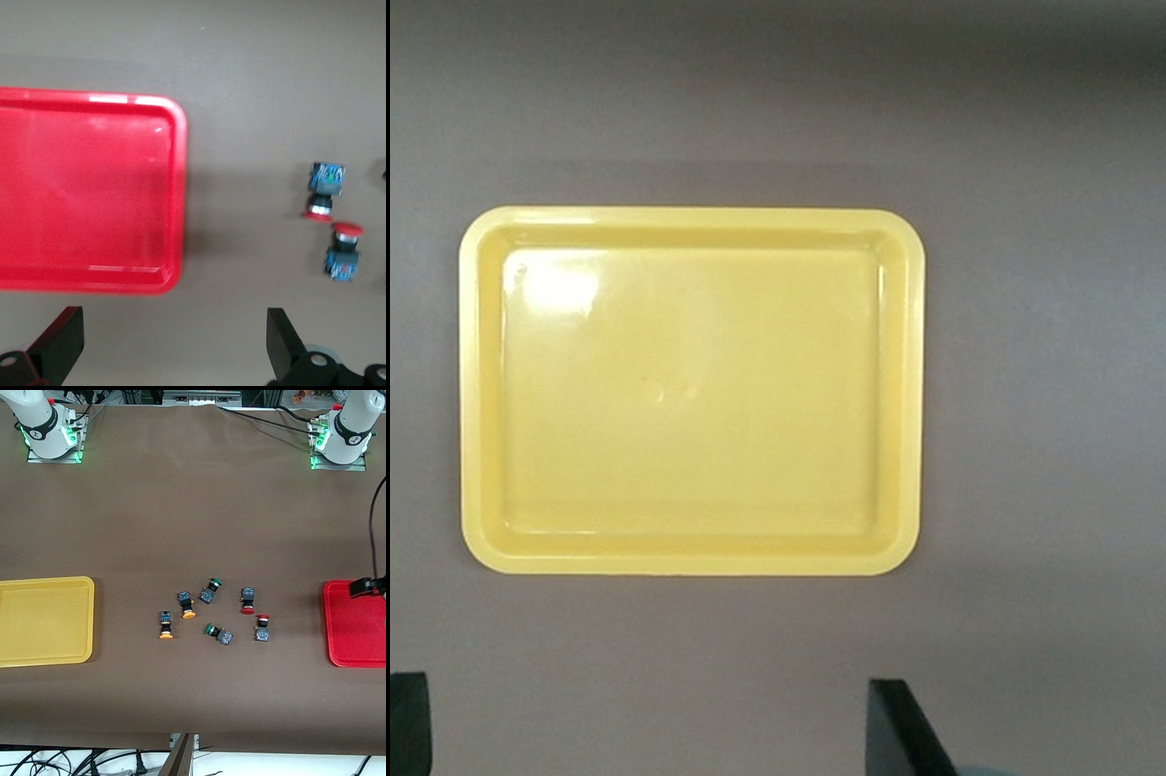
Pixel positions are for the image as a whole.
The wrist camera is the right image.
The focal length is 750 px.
How broad is the yellow tray @ 691,392? Tell me briefly.

roughly 335 mm

What's the distance to the yellow tray @ 691,392 from the camera position? Tell me briefly.

Roughly 565 mm.

